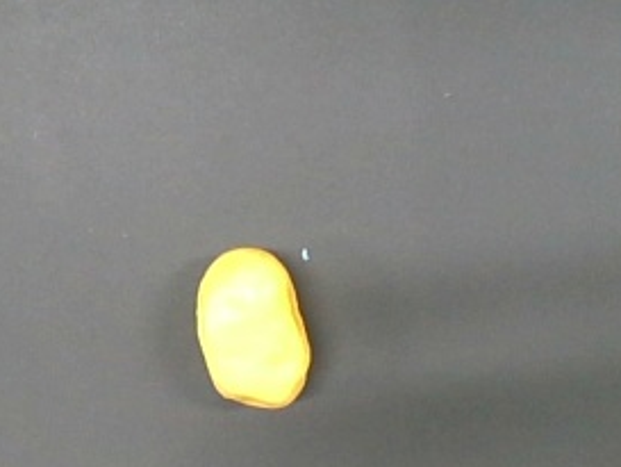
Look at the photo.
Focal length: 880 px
Need depth of the point at (321, 402) from the camera. Tell me briefly.
=> The distance between the lens and the point at (321, 402) is 0.54 m.
What's the range from the camera to the point at (103, 276)? Tell me briefly.
=> The camera sees the point at (103, 276) at a depth of 0.52 m.
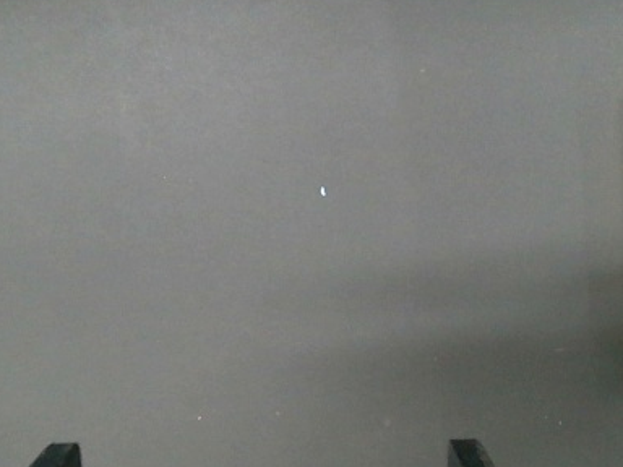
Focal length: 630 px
Need depth of the point at (242, 329) from the camera. Tell me briefly.
=> The distance between the lens and the point at (242, 329) is 0.53 m.
What's the range from the camera to the point at (518, 36)? Tell me briefly.
=> The camera sees the point at (518, 36) at a depth of 0.49 m.
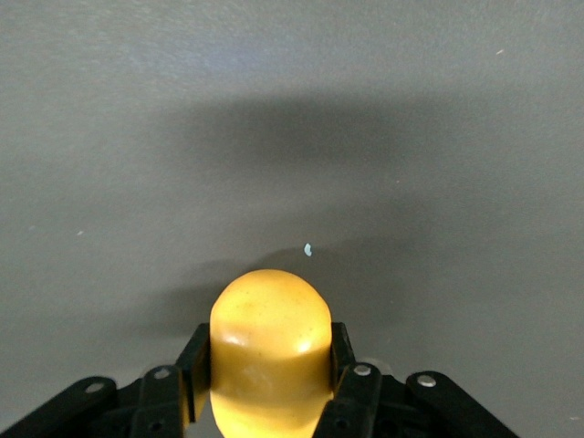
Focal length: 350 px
Need depth of the point at (96, 293) from the camera. Tell me briefly.
=> The distance between the lens and the point at (96, 293) is 0.18 m.
What's the range from the camera to the point at (500, 45)? Tell me briefly.
=> The camera sees the point at (500, 45) at a depth of 0.15 m.
